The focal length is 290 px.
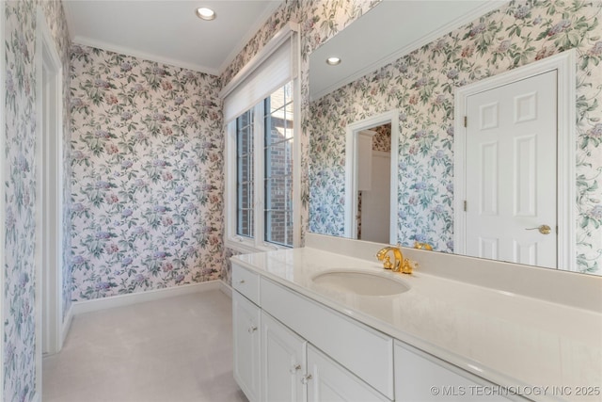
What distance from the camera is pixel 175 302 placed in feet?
10.1

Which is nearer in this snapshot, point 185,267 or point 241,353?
point 241,353

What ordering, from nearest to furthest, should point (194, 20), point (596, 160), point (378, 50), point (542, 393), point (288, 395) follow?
1. point (542, 393)
2. point (596, 160)
3. point (288, 395)
4. point (378, 50)
5. point (194, 20)

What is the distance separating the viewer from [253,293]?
1420 mm

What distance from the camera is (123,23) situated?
2.50 meters

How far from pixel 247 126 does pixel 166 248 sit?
163 cm

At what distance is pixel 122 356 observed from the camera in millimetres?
2051

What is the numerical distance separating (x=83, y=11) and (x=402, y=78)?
267 centimetres

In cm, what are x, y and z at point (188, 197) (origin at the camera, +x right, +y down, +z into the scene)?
(-130, -4, 333)

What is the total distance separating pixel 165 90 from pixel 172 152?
2.21 ft

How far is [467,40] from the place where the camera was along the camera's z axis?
3.51 feet

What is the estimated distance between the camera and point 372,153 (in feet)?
4.87

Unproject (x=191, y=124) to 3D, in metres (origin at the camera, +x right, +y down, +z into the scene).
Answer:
(-1.27, -0.88, 3.34)

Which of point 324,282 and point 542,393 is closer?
point 542,393

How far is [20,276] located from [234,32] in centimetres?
242

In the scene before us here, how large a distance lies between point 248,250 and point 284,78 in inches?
64.3

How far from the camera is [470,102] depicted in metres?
1.05

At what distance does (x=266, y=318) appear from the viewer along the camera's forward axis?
1304mm

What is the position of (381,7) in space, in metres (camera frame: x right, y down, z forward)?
(0.40, -0.96, 1.43)

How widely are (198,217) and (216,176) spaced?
545mm

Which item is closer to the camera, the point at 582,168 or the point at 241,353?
the point at 582,168

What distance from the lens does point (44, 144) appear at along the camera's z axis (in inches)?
79.1

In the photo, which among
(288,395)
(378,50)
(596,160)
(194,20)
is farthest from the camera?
(194,20)
